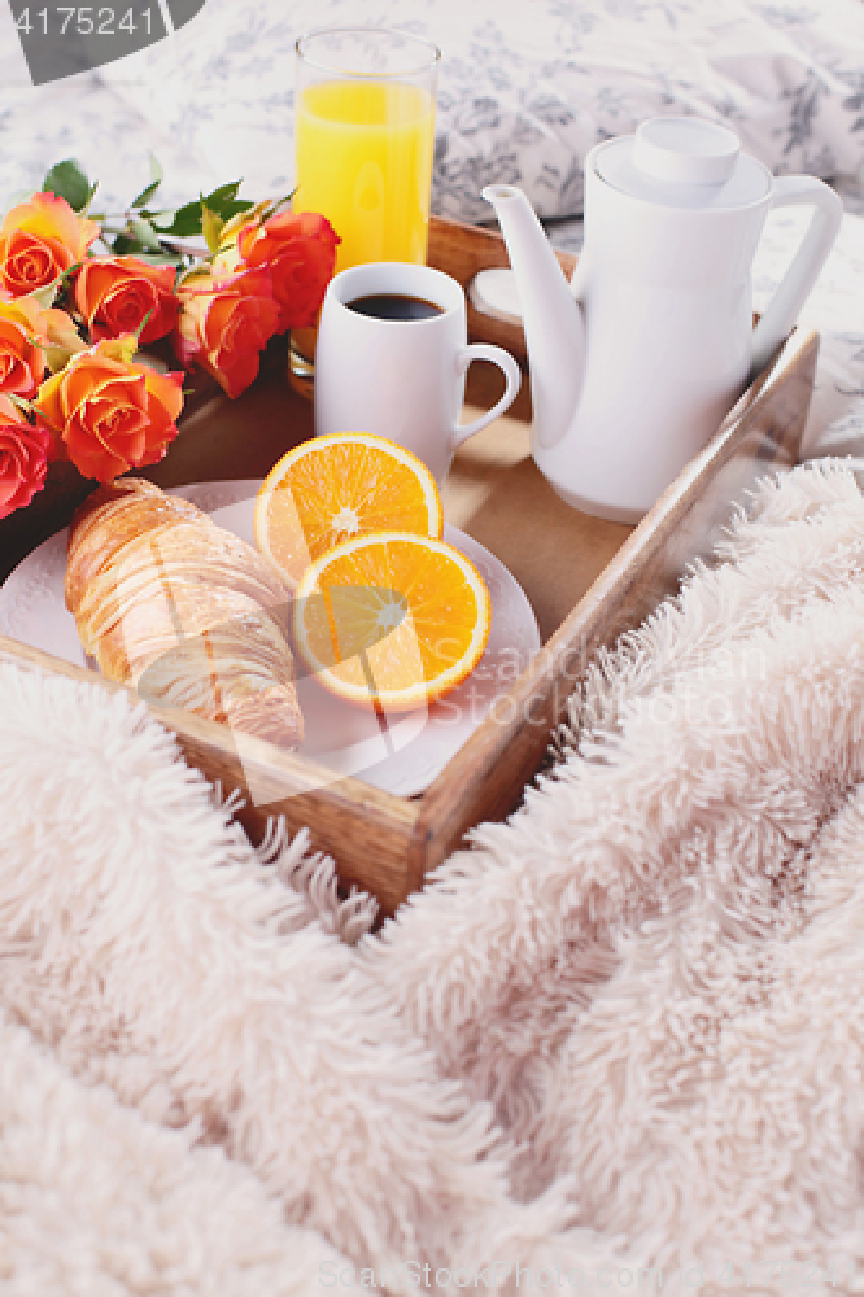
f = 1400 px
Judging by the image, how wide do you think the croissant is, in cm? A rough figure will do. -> 7 cm
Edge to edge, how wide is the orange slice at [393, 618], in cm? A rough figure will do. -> 8 cm
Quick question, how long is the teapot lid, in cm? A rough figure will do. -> 7 cm
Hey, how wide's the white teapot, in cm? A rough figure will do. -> 17 cm
